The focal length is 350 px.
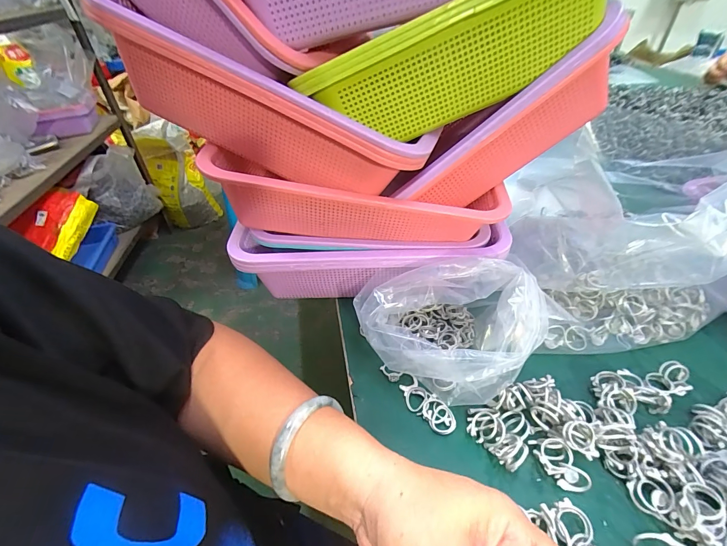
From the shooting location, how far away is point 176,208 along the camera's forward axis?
66.50 inches

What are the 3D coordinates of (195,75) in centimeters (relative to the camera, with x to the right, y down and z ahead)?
(-13.0, -15.3, 27.1)

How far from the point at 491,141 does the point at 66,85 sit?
1451 mm

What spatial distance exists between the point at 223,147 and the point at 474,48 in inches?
9.25

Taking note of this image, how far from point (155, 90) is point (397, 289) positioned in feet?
0.911

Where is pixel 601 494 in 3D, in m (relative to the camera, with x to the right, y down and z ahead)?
(0.181, 0.168, 0.265)

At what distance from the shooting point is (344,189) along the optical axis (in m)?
0.316

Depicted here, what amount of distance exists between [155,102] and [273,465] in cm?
31.6

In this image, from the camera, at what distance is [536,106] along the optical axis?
0.285 m

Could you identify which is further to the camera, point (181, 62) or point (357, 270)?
point (357, 270)

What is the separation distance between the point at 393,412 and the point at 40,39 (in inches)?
110.35

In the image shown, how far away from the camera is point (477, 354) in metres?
0.287

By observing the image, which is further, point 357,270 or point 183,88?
point 357,270

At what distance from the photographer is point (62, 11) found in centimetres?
105.3

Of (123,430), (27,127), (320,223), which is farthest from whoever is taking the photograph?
(27,127)

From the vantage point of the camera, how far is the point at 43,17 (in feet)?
3.312

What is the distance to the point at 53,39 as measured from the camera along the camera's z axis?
76.83 inches

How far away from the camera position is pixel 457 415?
0.310m

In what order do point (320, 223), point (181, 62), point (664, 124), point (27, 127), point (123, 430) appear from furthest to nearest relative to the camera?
point (27, 127), point (664, 124), point (320, 223), point (181, 62), point (123, 430)

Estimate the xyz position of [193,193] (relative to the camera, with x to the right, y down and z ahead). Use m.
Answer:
(-0.833, -0.388, 1.713)

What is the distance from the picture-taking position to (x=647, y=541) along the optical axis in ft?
0.758

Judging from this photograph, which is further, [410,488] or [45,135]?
[45,135]

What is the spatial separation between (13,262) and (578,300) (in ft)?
1.512
